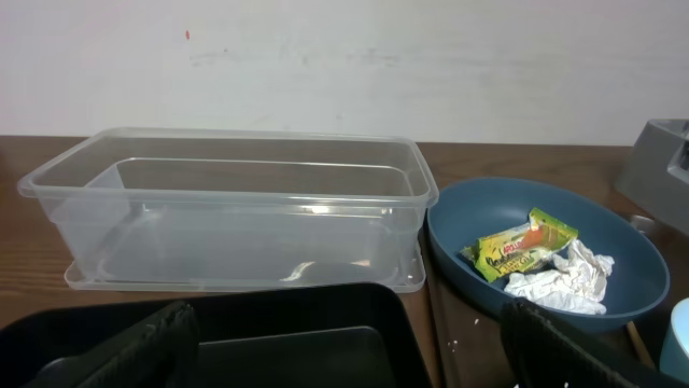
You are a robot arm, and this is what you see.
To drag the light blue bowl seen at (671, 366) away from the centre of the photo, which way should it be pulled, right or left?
Right
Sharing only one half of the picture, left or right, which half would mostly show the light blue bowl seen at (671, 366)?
Right
